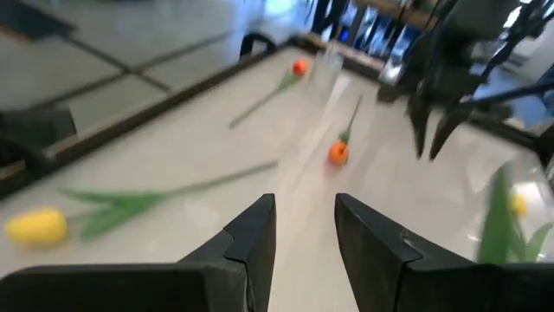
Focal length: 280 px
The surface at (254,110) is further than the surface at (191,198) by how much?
Approximately 0.188 meters
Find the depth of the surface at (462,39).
Approximately 0.350 meters
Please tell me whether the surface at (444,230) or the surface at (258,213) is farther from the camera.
The surface at (444,230)
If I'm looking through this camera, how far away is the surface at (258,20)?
Approximately 3.523 meters
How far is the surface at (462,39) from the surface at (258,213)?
Approximately 0.392 meters
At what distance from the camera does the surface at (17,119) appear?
Approximately 0.752 meters
